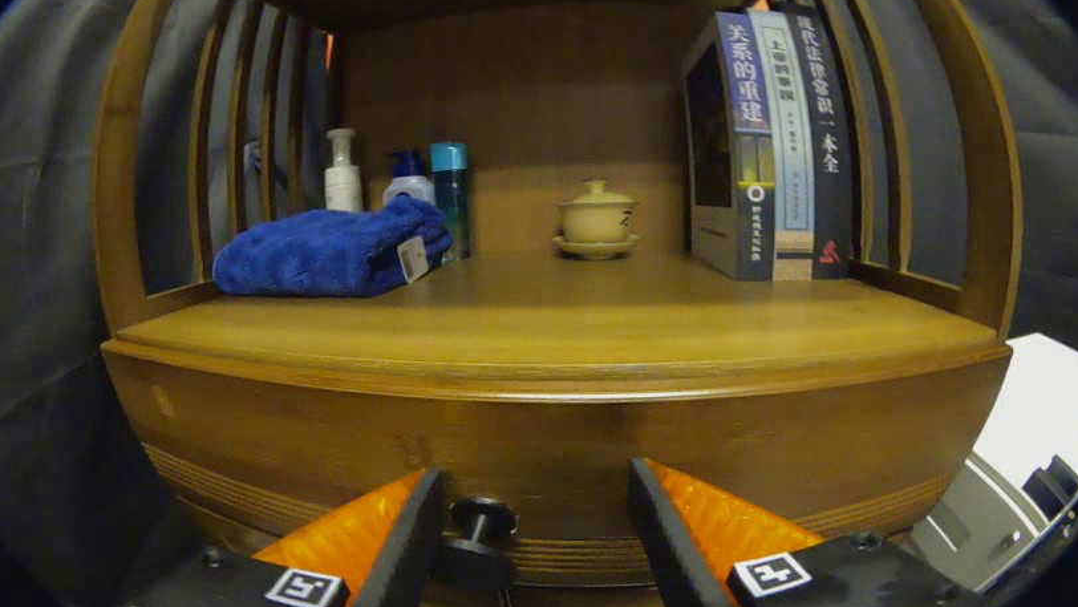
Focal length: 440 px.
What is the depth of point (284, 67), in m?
0.414
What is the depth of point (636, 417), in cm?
14.0
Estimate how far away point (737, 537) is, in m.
0.088
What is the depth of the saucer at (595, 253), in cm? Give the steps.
Physical size ≈ 7.6 cm
Edges: (557, 248), (634, 246)
Size in the image = sqrt((634 - 557)^2 + (248 - 246)^2) = 77 px
Depth = focal length * physical size / size in the image = 440 * 7.6 / 77 = 43.4 cm
